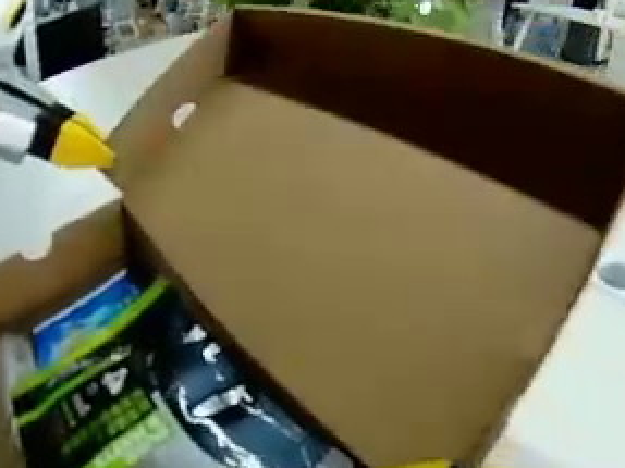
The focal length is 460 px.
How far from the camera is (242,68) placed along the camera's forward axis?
0.301m

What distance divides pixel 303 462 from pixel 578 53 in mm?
4708

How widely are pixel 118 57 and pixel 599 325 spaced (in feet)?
4.954

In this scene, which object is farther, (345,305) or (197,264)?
(197,264)

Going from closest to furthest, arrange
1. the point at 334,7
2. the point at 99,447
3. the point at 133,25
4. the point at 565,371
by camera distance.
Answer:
the point at 99,447 → the point at 565,371 → the point at 334,7 → the point at 133,25

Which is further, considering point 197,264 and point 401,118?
point 197,264

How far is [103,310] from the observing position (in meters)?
0.312

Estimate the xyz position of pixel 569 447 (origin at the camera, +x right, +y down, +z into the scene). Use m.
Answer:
(0.141, 0.127, 0.215)

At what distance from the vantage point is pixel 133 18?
472.3 cm

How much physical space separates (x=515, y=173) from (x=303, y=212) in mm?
96

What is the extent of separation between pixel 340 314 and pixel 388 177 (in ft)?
0.212

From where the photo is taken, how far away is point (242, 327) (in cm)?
20.5

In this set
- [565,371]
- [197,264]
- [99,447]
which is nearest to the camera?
[99,447]

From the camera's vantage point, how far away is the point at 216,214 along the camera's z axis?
0.793 ft

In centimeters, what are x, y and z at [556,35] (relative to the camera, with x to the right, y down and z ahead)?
(218.3, -195.6, 362.7)

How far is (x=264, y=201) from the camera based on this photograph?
0.229 m

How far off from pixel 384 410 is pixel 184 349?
108 mm

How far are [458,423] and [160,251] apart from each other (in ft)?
0.631

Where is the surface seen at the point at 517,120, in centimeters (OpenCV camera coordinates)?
(8.1, -4.7, 16.9)

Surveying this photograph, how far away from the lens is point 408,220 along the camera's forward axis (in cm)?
18.5

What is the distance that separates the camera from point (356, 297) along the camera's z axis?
0.179m

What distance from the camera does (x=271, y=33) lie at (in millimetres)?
273
